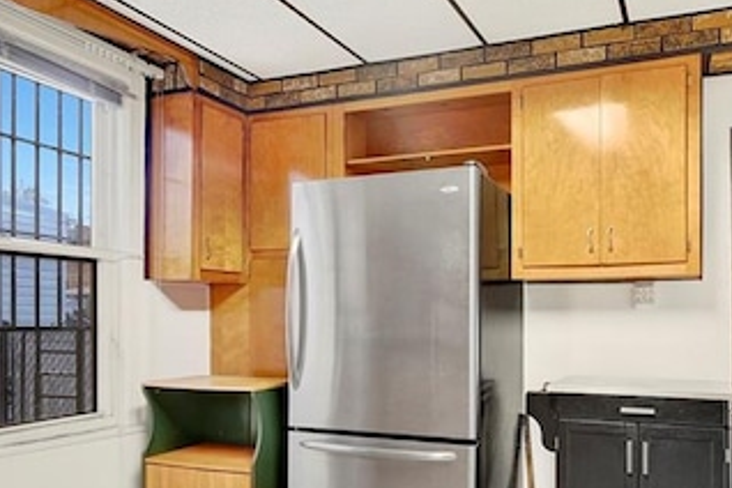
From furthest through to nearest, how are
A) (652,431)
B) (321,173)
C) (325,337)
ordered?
(321,173) > (325,337) > (652,431)

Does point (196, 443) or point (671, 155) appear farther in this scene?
point (196, 443)

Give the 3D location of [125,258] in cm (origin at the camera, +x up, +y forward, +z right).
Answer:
(-11, 342, -119)

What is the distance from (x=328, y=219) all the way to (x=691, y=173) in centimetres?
162

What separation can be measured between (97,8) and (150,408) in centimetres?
189

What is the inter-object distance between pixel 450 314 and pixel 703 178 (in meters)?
1.40

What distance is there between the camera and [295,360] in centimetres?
299

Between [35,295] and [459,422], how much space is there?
1990 millimetres

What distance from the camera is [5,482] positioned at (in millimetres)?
2747

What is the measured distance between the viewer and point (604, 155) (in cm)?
290

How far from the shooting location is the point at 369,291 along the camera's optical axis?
2.85 metres

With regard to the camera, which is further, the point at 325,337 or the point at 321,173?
the point at 321,173

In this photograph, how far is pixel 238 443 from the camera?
356 centimetres

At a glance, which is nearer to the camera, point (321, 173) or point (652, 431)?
point (652, 431)

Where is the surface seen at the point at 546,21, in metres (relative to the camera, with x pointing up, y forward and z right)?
(0.98, 2.97, 0.83)

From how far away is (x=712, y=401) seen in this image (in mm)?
2345

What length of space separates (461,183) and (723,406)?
1.39 meters

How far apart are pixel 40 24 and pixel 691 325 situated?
3.24 m

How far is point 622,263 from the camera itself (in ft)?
9.15

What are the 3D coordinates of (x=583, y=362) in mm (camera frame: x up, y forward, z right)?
(-614, 3118, 1124)

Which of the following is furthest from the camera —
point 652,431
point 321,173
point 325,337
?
point 321,173

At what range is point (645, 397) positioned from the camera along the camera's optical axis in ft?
8.12

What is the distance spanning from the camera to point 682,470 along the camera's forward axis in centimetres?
237
